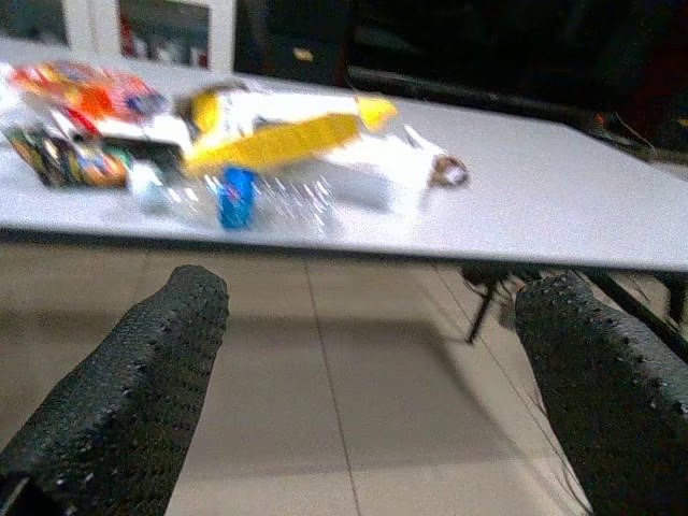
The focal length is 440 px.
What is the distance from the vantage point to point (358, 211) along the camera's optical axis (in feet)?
1.369

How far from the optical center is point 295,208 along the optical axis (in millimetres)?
360

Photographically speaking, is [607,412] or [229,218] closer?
[607,412]

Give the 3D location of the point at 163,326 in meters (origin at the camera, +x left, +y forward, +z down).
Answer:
(0.029, 0.071, 0.012)

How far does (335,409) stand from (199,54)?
997mm

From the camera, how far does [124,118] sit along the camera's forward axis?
410 millimetres

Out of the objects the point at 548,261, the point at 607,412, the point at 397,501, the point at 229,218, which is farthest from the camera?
the point at 397,501

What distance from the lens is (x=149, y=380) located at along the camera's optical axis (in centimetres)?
6.4

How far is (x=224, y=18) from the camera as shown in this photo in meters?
1.139

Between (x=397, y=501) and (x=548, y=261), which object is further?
(x=397, y=501)

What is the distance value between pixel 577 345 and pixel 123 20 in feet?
4.398

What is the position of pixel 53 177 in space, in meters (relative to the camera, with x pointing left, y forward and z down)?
(0.227, 0.345, -0.059)

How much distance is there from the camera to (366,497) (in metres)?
0.868

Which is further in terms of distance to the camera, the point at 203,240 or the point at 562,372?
the point at 203,240

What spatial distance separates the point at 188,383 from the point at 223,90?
428mm

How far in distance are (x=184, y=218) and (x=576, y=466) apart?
0.316 meters

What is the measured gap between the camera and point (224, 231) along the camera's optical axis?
1.100 ft

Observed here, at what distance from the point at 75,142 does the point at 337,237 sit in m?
0.228

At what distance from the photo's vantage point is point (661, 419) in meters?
0.061

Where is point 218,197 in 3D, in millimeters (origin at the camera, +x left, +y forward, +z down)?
(90, 322, -41)

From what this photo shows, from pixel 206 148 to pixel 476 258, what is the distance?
0.854ft

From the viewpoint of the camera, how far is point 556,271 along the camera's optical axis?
0.416m

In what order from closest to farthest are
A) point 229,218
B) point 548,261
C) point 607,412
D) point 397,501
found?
point 607,412
point 229,218
point 548,261
point 397,501
